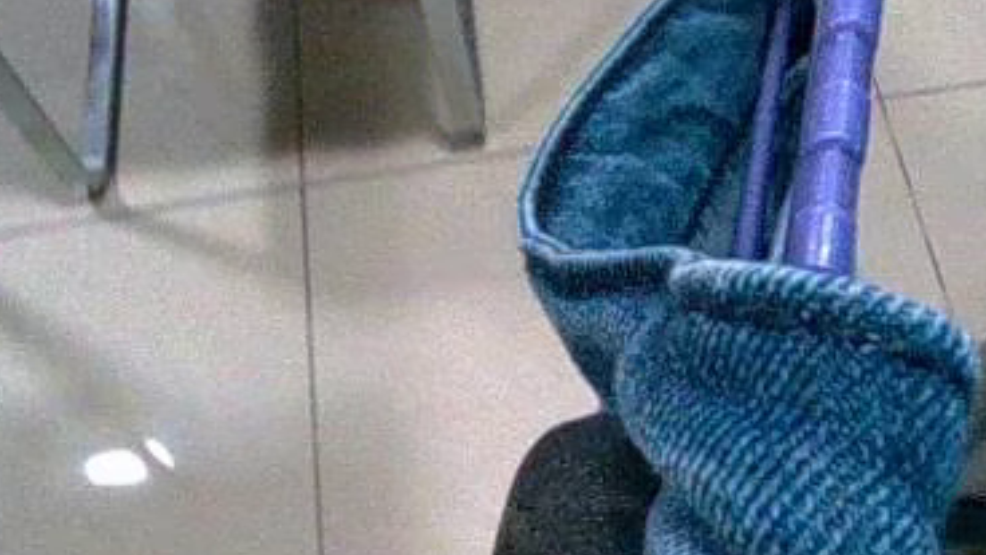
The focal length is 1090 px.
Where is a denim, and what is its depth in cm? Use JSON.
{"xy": [797, 400], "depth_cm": 5.7}
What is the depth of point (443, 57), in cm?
94.6
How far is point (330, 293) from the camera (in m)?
0.977
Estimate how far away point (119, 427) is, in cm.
92.9
